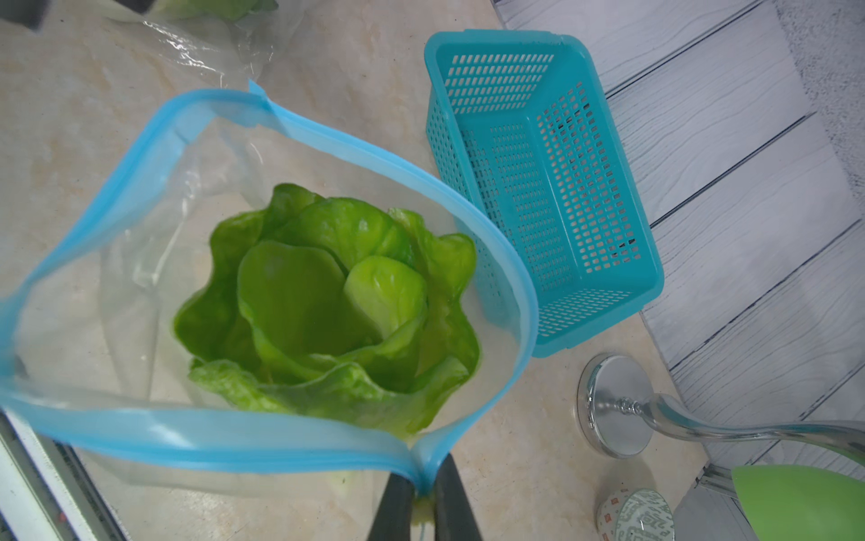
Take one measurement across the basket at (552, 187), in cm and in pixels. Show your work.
Real size ≈ 34.7 cm
Opposite edges: (486, 30), (593, 336)
Apparent size = √((593 − 486)² + (336 − 30)²) = 324 px
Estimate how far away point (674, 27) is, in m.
0.374
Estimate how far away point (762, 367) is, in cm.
42.6
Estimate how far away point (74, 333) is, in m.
0.278
